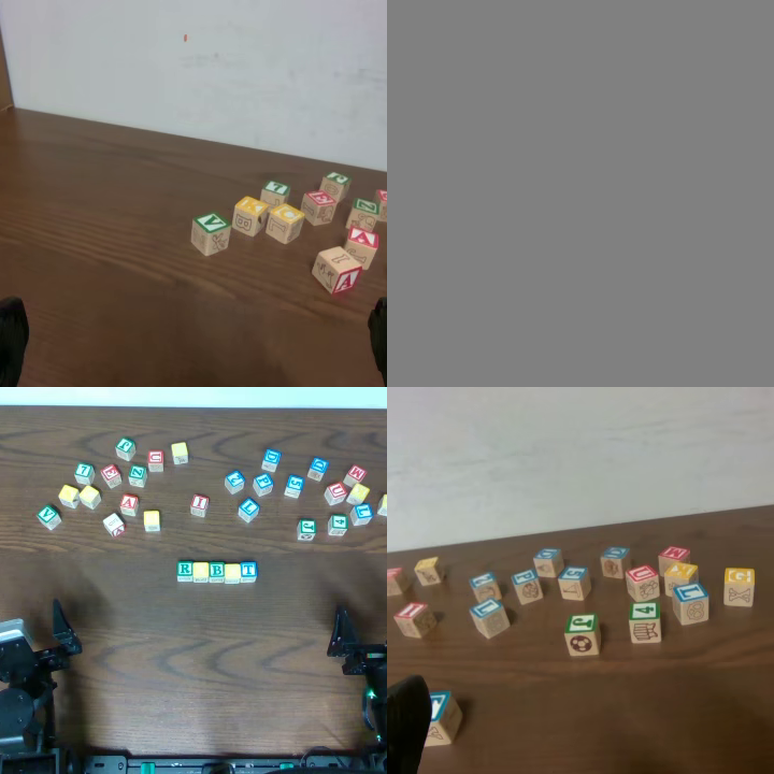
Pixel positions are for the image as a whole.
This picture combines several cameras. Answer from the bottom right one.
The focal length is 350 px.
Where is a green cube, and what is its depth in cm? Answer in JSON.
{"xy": [581, 633], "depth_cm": 33.5}
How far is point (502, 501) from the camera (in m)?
0.61
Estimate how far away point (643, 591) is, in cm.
40.2
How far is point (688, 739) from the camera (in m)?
0.26
